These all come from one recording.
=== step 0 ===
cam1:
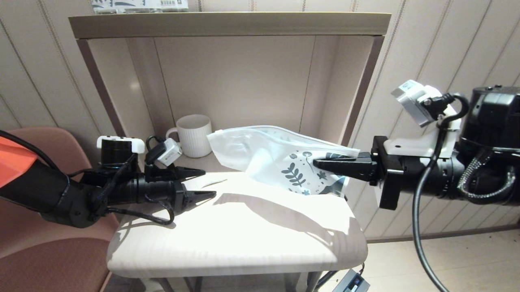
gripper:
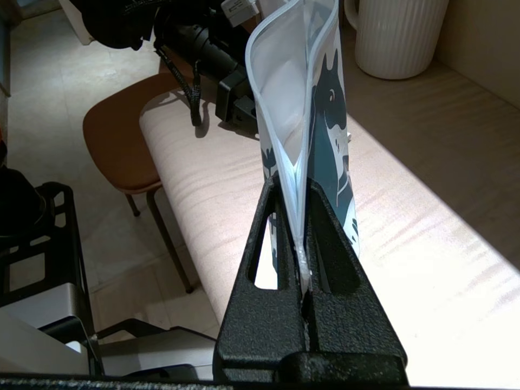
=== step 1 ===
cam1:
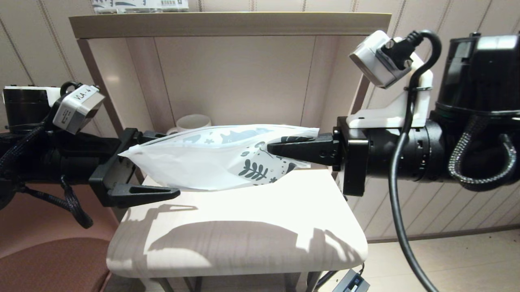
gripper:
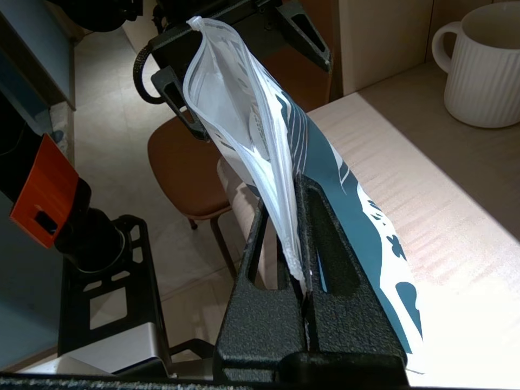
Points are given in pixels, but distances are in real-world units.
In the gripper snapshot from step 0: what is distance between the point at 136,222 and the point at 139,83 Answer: 548 millimetres
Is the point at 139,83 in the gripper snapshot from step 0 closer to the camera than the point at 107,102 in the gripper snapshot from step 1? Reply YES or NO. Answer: YES
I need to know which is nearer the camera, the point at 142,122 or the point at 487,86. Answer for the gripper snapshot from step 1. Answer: The point at 487,86
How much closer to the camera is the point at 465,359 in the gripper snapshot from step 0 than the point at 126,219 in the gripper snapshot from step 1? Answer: 429 millimetres
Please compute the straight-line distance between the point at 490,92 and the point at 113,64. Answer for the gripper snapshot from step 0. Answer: 2271 millimetres
